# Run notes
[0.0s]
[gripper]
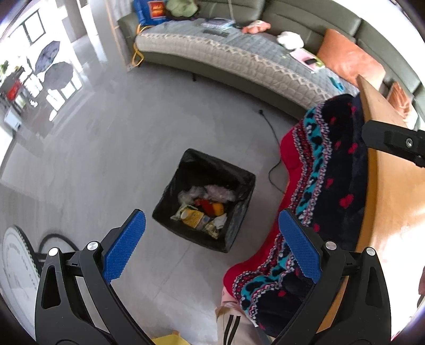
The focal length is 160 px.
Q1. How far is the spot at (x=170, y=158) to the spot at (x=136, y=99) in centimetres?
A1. roughly 62.8 cm

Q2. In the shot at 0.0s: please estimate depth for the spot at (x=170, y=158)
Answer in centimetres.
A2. About 91.6 cm from the camera.

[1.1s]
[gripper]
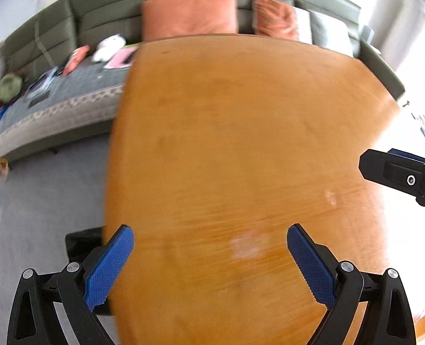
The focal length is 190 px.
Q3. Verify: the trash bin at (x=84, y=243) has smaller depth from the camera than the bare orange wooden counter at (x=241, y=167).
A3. No.

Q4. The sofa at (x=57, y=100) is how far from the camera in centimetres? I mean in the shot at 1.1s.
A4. Somewhere near 65.4 cm.

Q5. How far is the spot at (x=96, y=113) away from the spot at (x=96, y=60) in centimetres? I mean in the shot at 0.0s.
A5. It's about 127.4 cm.

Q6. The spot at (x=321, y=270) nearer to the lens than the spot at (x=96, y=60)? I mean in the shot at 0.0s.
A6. Yes.

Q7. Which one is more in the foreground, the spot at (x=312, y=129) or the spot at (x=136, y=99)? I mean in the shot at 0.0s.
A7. That's the spot at (x=312, y=129).

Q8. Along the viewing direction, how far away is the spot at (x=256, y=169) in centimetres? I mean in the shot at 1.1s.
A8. Roughly 21.8 cm.

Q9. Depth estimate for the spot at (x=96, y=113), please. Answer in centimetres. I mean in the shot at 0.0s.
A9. The depth is 105.7 cm.

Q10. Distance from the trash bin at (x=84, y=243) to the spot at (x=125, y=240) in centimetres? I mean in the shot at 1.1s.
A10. 75.9 cm

